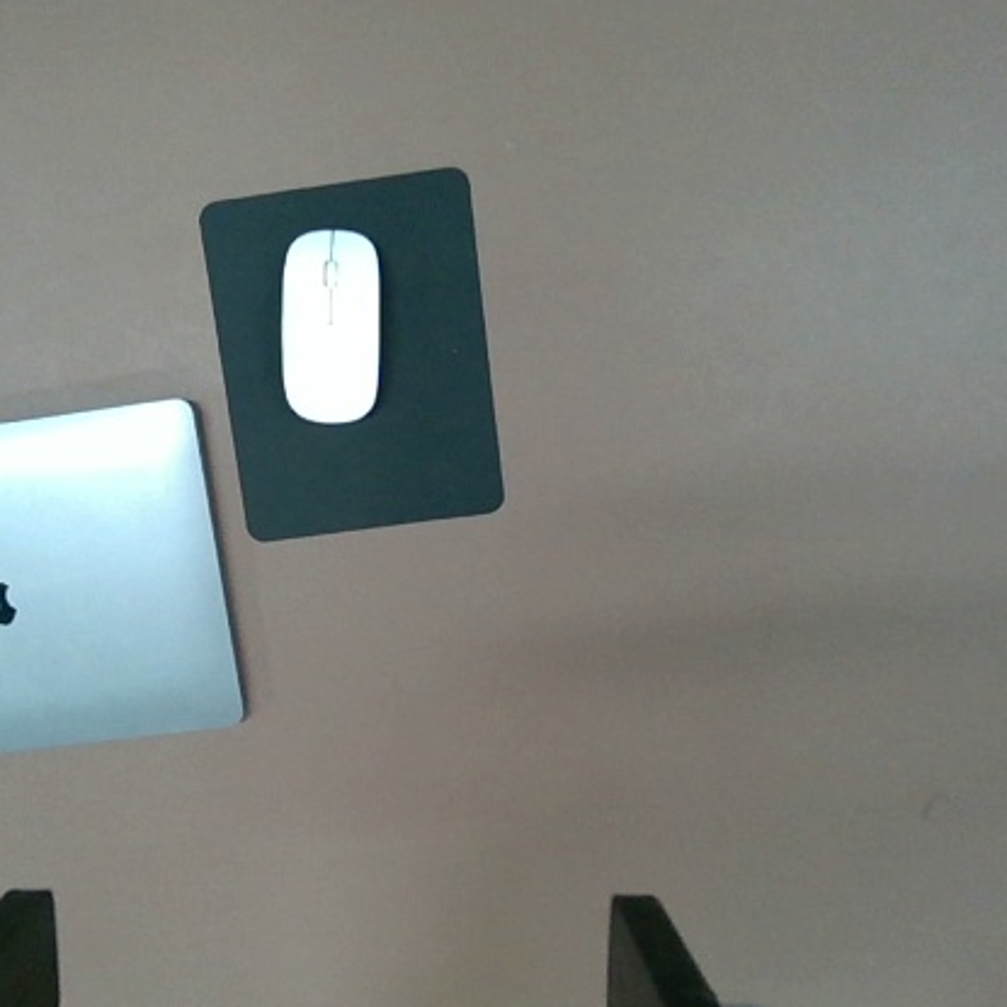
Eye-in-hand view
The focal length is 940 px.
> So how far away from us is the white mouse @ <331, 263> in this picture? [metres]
approximately 0.550 metres
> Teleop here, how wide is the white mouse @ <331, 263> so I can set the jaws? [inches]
approximately 2.2 inches
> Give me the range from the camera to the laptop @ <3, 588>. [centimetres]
approximately 60.5 centimetres
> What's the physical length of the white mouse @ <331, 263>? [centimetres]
approximately 11.1 centimetres
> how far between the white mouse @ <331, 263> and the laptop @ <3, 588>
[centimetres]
approximately 29.2 centimetres
